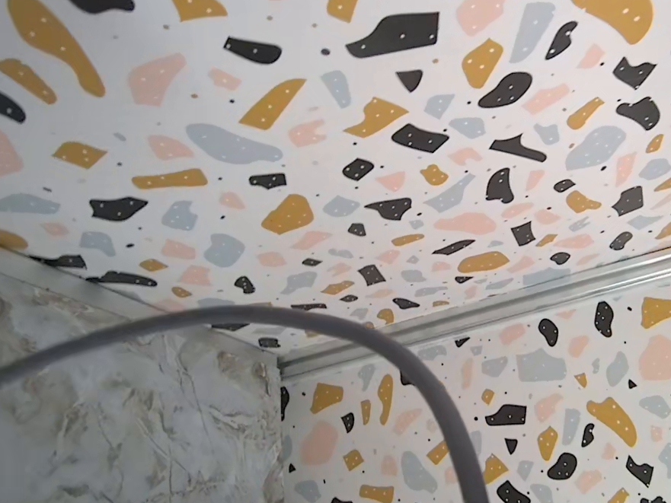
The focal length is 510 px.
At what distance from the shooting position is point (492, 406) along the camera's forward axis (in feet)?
2.271

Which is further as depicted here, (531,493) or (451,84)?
(531,493)

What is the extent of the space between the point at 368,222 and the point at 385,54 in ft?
0.650

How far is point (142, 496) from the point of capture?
20.35 inches

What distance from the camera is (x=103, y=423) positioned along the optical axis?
0.504 meters

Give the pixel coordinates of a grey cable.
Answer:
(324, 323)

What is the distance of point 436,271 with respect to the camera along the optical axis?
2.028ft

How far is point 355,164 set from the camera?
43.2cm

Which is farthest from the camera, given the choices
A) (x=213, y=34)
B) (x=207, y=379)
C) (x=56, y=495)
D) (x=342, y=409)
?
(x=342, y=409)

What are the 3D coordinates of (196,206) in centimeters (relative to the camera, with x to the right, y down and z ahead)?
(-10.4, -3.4, 46.8)

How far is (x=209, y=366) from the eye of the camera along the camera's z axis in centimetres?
64.2

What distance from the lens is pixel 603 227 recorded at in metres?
0.562

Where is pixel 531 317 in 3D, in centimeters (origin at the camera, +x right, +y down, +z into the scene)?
(28.5, 9.2, 70.3)

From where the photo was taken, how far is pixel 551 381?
667mm

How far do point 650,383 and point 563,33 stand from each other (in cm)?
50.8

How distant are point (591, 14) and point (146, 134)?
0.305 meters

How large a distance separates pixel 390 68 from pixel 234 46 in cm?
9.3

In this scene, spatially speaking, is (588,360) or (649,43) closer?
(649,43)
